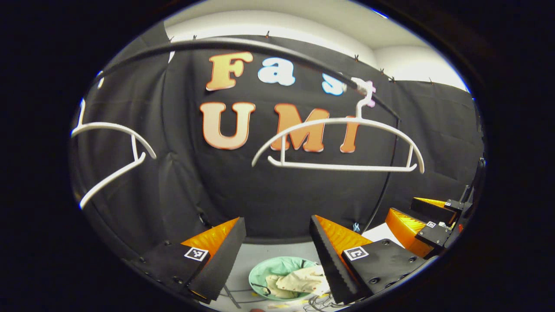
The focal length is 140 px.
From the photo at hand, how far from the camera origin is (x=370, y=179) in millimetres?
924

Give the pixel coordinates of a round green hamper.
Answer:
(277, 271)

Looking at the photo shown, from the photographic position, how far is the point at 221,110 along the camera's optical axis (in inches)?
27.96

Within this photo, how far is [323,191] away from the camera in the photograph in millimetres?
921

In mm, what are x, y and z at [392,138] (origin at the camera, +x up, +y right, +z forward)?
(179, 953, 838)

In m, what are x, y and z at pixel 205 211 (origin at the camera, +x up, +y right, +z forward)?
(-0.488, -0.575, 0.937)

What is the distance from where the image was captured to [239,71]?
25.42 inches

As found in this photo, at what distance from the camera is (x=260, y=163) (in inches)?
32.69

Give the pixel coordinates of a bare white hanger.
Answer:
(342, 145)

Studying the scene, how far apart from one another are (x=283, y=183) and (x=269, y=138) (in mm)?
336

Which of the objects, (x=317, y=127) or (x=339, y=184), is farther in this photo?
(x=339, y=184)

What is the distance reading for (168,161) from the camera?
26.63 inches

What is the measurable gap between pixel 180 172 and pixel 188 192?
0.186 m

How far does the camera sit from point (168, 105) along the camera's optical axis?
0.608 meters

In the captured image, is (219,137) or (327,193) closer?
(219,137)

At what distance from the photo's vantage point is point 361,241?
6.9 cm

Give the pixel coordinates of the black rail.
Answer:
(260, 47)

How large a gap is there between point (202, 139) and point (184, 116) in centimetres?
22.2

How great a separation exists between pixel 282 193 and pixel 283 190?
0.029 meters
